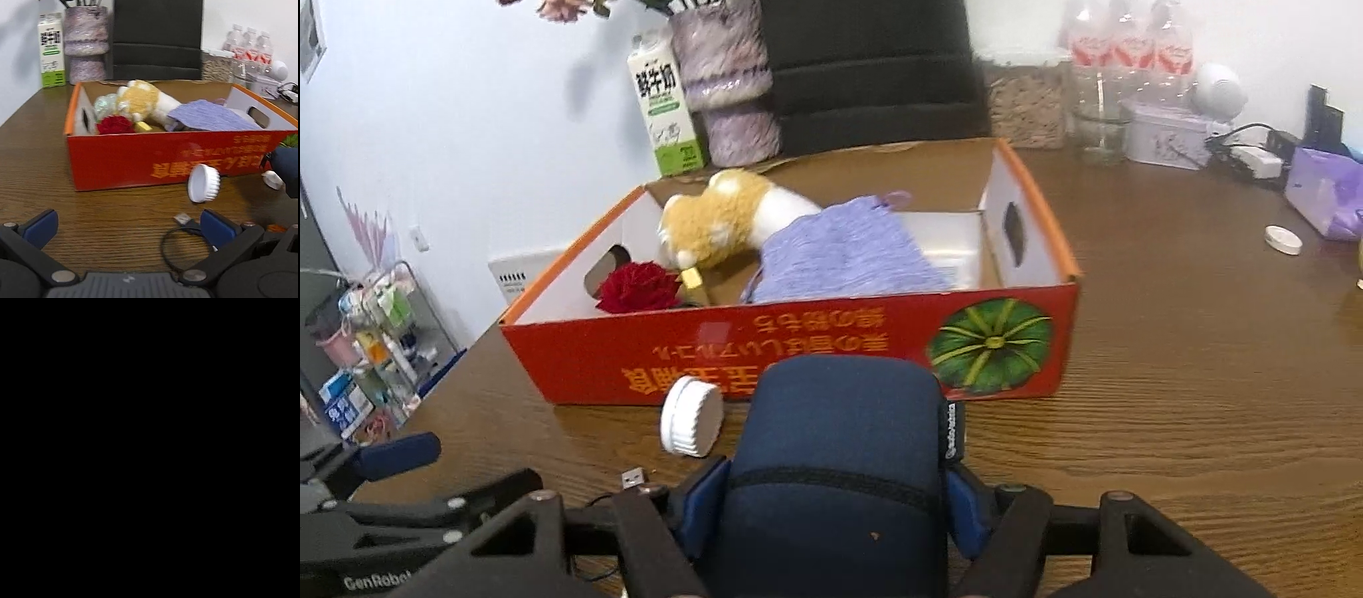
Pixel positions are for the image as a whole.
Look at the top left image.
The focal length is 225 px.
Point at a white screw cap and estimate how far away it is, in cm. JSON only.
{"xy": [203, 184], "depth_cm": 22.4}
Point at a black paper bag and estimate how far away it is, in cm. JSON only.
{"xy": [156, 30], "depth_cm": 56.0}
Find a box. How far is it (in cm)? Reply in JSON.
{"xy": [131, 161], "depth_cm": 23.4}
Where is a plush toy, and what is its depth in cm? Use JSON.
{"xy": [140, 99], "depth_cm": 33.2}
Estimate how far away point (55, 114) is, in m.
0.454
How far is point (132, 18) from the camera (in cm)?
54.4
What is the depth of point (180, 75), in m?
0.623
